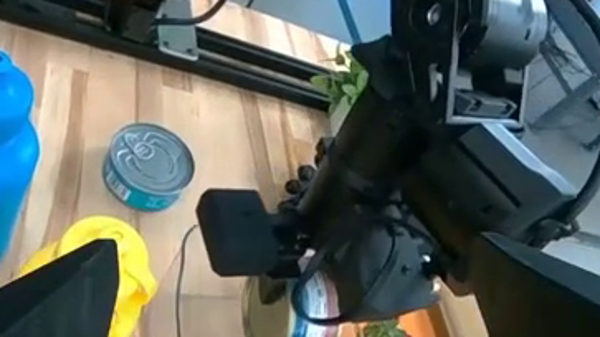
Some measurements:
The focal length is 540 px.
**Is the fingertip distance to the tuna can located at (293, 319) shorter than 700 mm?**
Yes

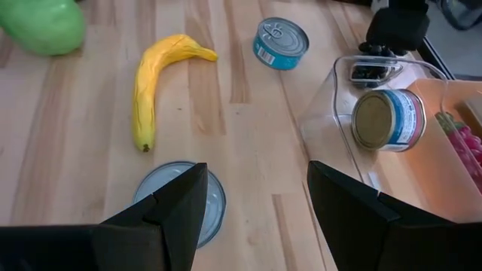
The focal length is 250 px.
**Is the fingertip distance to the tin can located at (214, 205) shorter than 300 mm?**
Yes

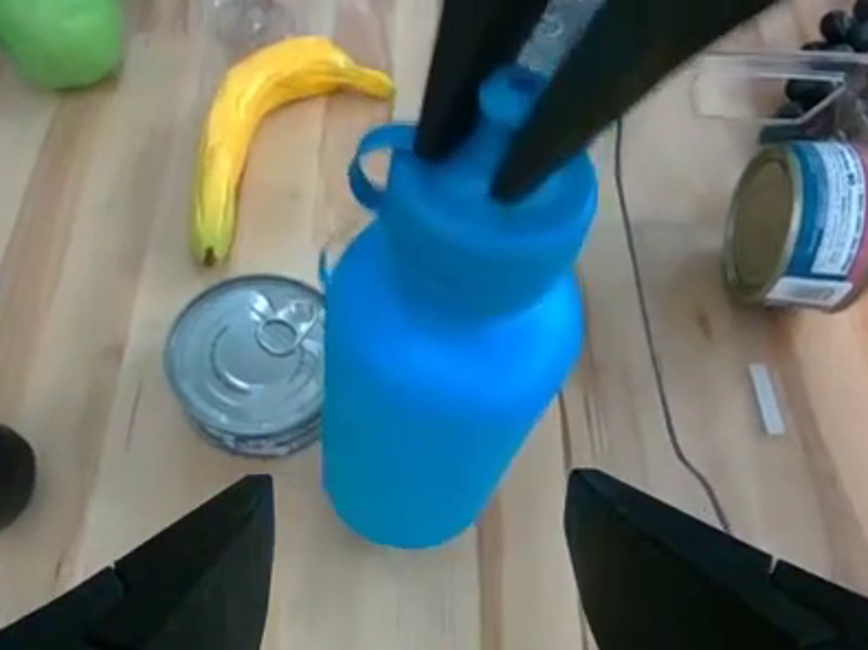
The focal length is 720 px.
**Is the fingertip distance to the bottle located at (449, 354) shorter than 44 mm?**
No

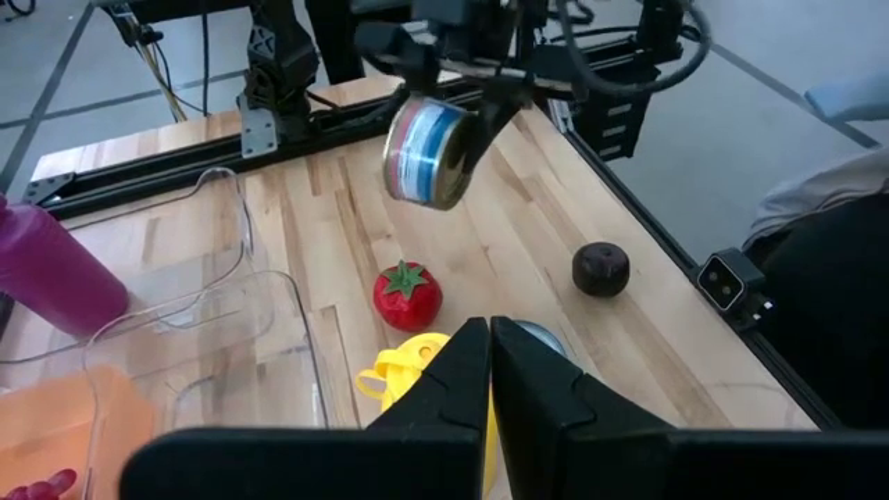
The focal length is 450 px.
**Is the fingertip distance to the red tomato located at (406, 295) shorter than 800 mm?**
Yes

